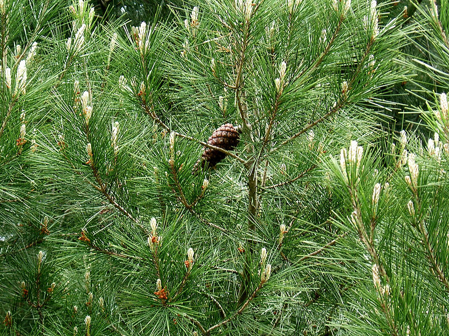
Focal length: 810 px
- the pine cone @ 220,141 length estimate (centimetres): 9.3
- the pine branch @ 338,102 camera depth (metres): 1.145
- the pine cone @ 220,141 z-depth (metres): 1.215
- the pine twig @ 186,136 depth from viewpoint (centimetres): 117.4
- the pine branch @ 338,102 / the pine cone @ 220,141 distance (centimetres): 18.9
